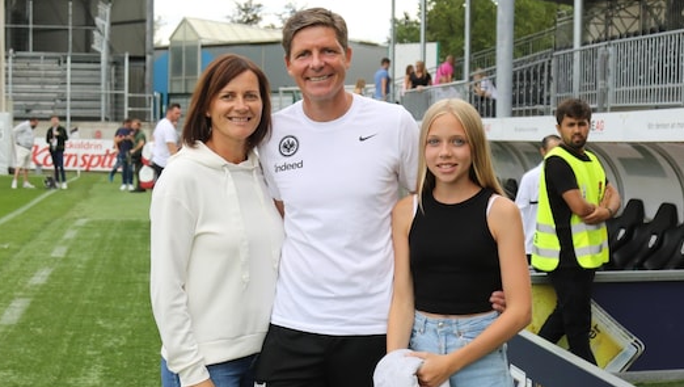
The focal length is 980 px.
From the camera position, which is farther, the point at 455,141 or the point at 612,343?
the point at 612,343

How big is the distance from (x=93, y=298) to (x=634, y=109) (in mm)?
6652

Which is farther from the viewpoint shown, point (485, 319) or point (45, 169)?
point (45, 169)

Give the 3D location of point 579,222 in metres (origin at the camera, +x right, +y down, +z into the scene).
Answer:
(1.52, 0.18, 6.26)

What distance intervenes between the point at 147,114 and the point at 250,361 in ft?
117

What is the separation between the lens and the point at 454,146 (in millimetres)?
2923

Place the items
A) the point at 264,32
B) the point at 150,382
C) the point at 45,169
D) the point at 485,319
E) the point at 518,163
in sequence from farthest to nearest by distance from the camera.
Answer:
the point at 264,32, the point at 45,169, the point at 518,163, the point at 150,382, the point at 485,319

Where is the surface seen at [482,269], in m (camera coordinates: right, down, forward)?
(0.41, 0.22, 2.88)

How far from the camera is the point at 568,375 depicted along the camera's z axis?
147 inches

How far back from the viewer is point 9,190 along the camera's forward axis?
73.5 ft

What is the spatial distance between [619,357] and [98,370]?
139 inches

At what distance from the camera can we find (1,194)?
21127mm

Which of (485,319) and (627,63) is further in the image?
(627,63)

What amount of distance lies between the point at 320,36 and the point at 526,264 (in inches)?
37.3

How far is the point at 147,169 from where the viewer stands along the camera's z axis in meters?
21.8

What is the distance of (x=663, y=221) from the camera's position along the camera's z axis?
10734mm

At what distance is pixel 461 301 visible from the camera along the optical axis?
292cm

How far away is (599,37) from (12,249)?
52.8 feet

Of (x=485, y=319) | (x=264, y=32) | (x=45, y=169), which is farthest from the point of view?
(x=264, y=32)

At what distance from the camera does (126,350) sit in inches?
287

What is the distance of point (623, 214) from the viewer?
11632 millimetres

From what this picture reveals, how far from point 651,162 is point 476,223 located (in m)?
9.11

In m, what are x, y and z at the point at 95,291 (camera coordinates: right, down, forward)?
(-2.44, 0.97, 9.67)
